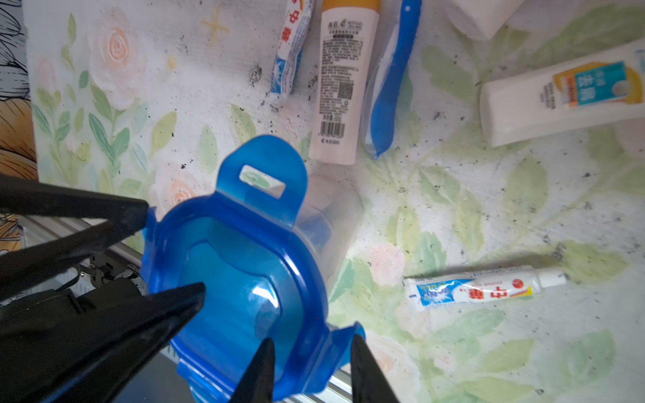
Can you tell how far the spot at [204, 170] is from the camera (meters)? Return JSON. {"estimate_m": 0.266}
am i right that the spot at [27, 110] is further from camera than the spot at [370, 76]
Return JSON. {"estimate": true}
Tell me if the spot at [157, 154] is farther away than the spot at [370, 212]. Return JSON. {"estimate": true}
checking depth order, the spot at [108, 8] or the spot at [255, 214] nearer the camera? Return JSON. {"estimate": "spot at [255, 214]"}
